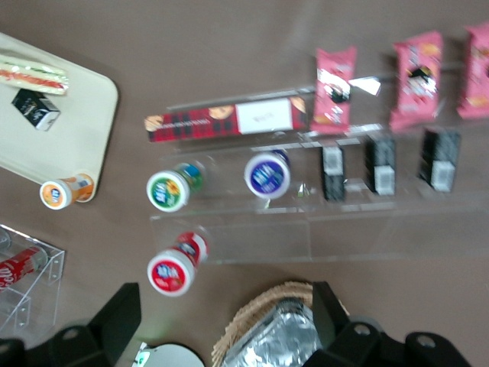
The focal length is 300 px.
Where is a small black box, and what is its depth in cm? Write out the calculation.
Position in the image: (442, 143)
Opposite edges: (435, 189), (443, 129)
Size in pixels = sqrt((443 - 435)**2 + (189 - 129)**2) = 61 px
Actual size ~ 7.4 cm
Distance = focal length * actual size / size in pixels = 300 * 7.4 / 61 = 36.4 cm
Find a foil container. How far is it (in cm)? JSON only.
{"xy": [283, 339], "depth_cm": 56.1}
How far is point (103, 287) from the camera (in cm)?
67.5
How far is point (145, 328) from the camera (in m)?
0.680
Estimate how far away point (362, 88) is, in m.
0.484
